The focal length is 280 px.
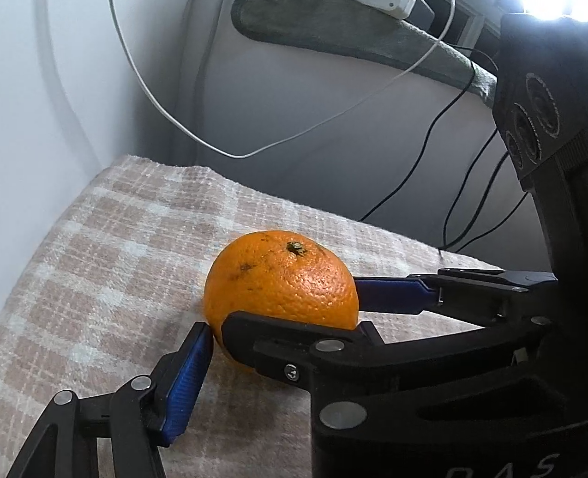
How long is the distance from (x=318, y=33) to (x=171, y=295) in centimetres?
29.3

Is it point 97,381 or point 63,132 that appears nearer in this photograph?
point 97,381

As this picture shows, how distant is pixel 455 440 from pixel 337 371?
3.0cm

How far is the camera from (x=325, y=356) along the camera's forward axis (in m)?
0.06

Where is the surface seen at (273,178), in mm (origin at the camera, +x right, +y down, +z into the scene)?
(-27, -83, 382)

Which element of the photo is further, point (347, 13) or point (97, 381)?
point (347, 13)

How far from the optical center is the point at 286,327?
8.0 cm

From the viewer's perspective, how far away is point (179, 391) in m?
0.07

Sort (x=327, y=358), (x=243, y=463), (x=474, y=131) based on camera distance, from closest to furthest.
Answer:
(x=327, y=358)
(x=243, y=463)
(x=474, y=131)

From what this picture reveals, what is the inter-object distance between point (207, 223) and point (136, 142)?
15.1cm

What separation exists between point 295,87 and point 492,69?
10.96 inches

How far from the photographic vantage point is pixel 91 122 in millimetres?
160

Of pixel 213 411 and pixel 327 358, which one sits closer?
pixel 327 358

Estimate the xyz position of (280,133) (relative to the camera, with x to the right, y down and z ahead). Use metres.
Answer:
(-0.016, -0.132, 0.339)

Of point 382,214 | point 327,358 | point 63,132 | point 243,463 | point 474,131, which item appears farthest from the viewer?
point 382,214

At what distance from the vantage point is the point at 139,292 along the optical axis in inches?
5.50

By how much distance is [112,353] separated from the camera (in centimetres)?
11.0

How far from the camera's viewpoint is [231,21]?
9.55 inches

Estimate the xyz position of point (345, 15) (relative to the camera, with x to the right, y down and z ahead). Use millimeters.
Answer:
(59, -245, 236)

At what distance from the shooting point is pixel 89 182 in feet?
0.60

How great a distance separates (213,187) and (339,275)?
13.7 cm

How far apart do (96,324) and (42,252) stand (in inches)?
2.68

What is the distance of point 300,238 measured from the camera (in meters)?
0.13
